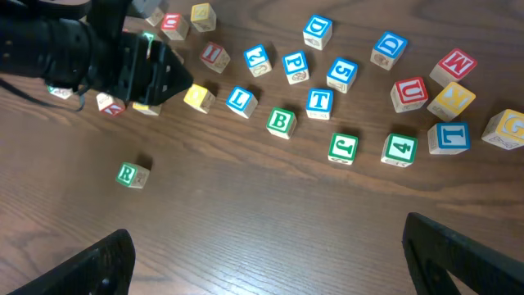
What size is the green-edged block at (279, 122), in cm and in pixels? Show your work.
True size ≈ 3.7 cm
Edge pixels: (268, 117), (294, 128)
Size in the image = √((294 − 268)² + (128 − 117)²) = 28 px
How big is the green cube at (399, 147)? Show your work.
True size ≈ 3.5 cm
Edge pixels: (396, 164), (402, 135)
Size in the image = √((402 − 396)² + (164 − 135)²) = 30 px
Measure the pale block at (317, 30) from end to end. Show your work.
True size ≈ 4.0 cm
Edge pixels: (311, 45), (324, 18)
Size in the image = √((324 − 311)² + (45 − 18)²) = 30 px
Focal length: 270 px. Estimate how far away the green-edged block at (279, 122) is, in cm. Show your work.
Depth = focal length × true size / size in the image = 270 × 3.7 / 28 = 35.7 cm
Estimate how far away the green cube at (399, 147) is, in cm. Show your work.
Depth = focal length × true size / size in the image = 270 × 3.5 / 30 = 31.5 cm
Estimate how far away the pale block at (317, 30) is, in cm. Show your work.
Depth = focal length × true size / size in the image = 270 × 4.0 / 30 = 36.0 cm
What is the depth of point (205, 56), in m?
0.400
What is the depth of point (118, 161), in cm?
43.7
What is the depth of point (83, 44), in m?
0.227
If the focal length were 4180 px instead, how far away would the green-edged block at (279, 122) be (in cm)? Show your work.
Depth = focal length × true size / size in the image = 4180 × 3.7 / 28 = 552.4 cm
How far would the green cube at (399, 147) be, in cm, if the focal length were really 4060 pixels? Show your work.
Depth = focal length × true size / size in the image = 4060 × 3.5 / 30 = 473.7 cm
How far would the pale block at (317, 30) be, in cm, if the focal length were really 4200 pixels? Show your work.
Depth = focal length × true size / size in the image = 4200 × 4.0 / 30 = 560.0 cm
